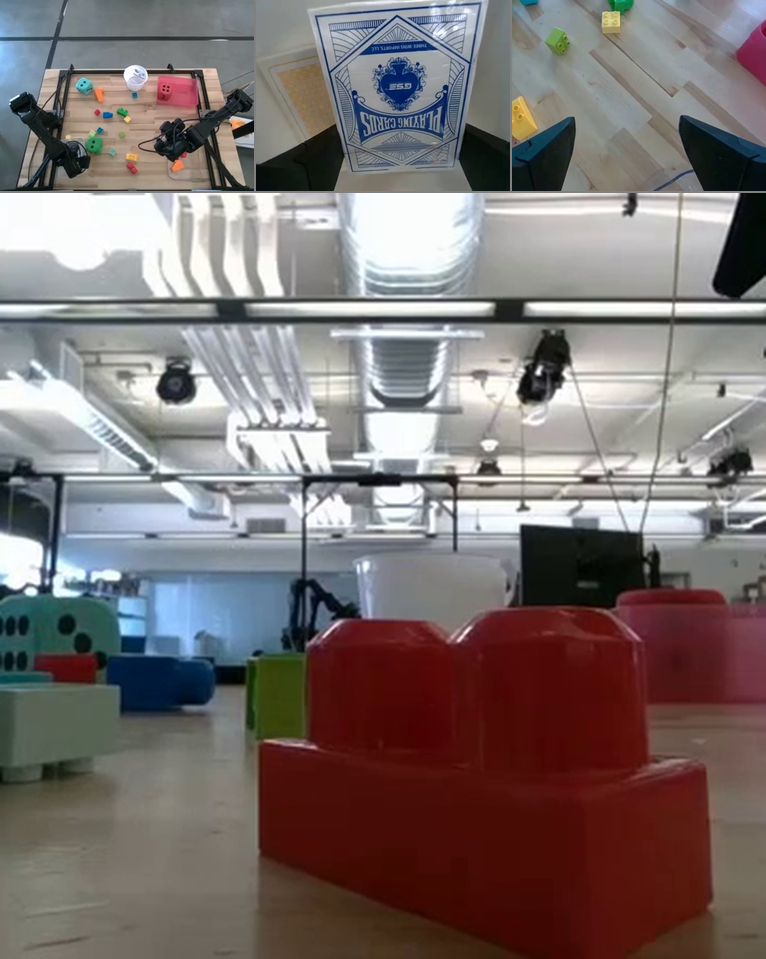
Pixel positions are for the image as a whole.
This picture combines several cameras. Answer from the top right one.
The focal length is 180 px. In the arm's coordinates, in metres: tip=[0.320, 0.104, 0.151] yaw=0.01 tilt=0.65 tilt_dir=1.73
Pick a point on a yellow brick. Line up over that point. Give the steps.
Yellow brick: pixel (519, 116)
Spot straight below the gripper: (635, 139)
Gap right in the image ≈ -0.172 m
Gap up in the image ≈ 0.031 m
Image right, in the arm's axes = (cos(yaw), sin(yaw)) = (cos(0.01), sin(0.01)) = (1.000, 0.010)
Image up, in the arm's axes = (-sin(yaw), cos(yaw)) = (-0.010, 1.000)
Move = gap right × image right + gap up × image up = -0.172 × (1.000, 0.010) + 0.031 × (-0.010, 1.000) = (-0.172, 0.029) m
Goal = tip + move = (0.320, 0.104) + (-0.172, 0.029) = (0.148, 0.133) m
Distance to move = √((-0.172)² + 0.029²) = 0.174 m
Lined up before moving (within 0.02 m)? 0.174 ≥ 0.02, so no
